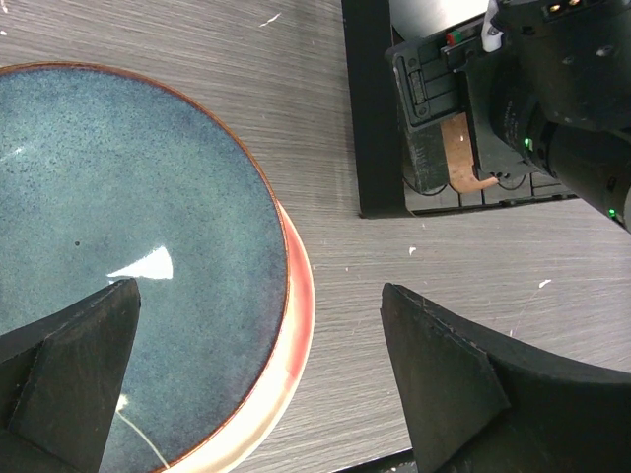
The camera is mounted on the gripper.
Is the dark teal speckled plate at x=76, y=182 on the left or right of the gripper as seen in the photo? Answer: left
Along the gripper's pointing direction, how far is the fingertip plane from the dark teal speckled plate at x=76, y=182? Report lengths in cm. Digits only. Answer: 8.3
